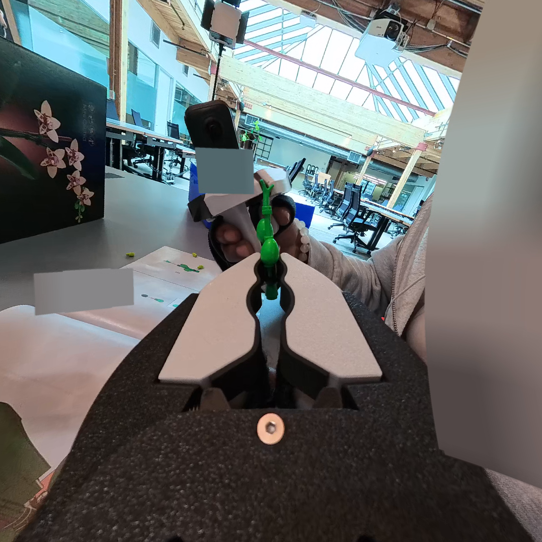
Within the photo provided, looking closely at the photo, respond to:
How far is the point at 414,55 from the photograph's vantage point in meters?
3.19

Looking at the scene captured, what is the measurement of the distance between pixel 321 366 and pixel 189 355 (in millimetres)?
40

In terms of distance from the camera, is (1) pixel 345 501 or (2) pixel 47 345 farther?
(2) pixel 47 345

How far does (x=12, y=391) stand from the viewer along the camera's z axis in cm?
13.0

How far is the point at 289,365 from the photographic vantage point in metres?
0.07

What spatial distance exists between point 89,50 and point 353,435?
20.312 ft

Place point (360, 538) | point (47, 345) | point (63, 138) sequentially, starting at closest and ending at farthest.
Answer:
point (360, 538) → point (47, 345) → point (63, 138)

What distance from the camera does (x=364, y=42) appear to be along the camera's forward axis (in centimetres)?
294.0

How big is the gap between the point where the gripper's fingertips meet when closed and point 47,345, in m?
0.17

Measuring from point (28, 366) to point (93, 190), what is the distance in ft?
0.98

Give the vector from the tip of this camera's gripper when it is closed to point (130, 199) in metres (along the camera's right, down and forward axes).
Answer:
(-0.324, -0.156, 0.381)

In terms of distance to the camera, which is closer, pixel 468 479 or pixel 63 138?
pixel 468 479

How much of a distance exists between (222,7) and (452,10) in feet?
11.19

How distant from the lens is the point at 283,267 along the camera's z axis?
115 millimetres

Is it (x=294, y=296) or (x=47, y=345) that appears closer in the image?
(x=294, y=296)

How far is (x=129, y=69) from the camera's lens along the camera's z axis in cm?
462.4

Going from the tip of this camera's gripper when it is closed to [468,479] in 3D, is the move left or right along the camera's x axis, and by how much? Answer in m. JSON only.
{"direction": "right", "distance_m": 0.039}

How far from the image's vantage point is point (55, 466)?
0.11 metres

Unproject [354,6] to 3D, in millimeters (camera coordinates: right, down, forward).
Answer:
(1149, -3622, 3112)

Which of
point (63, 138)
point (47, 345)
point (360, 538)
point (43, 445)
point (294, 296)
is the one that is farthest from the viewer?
point (63, 138)

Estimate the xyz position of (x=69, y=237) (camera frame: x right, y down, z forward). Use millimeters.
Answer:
(-266, -44, 300)

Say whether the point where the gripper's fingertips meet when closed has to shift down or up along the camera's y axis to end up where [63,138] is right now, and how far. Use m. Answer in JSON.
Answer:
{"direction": "up", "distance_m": 0.152}

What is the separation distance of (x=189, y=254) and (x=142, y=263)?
0.08 metres

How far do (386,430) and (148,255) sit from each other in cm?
33.9

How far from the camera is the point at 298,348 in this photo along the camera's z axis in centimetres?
7.2

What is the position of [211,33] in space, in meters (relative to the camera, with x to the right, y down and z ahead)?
(-0.452, -1.798, 1.723)

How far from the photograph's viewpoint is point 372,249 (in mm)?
4008
